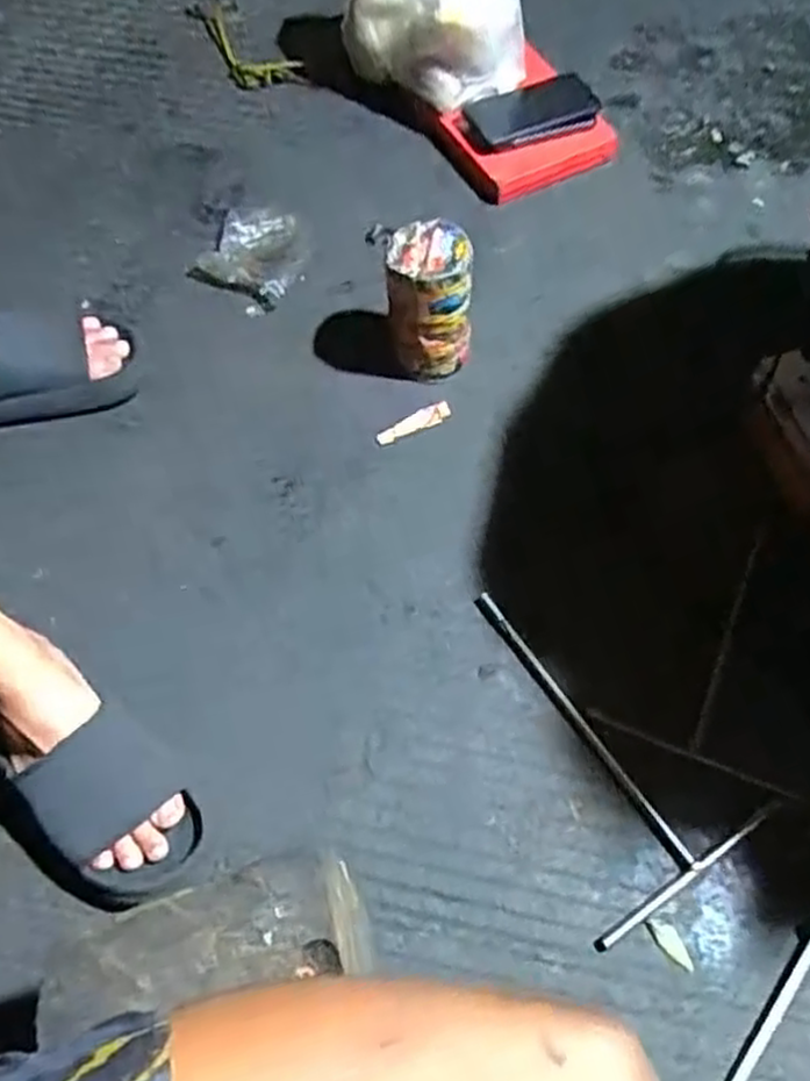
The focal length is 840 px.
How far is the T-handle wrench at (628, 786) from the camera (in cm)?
74.4
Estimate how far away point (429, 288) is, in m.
0.809
